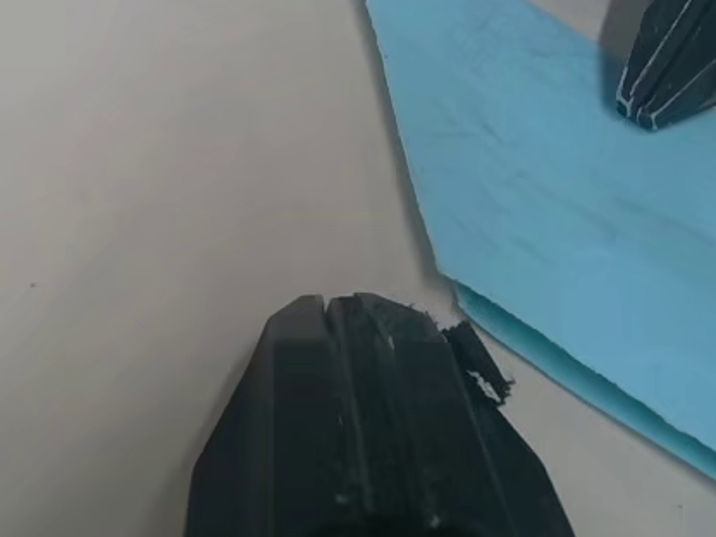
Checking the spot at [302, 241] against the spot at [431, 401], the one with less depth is the spot at [431, 401].
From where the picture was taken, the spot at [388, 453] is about 0.061 m away.
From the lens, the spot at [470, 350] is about 0.084 m away.
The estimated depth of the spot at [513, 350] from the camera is 0.097 m.
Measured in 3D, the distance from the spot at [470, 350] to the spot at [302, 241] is 0.033 m.
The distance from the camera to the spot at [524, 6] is 0.142 m.
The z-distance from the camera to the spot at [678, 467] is 0.096 m.
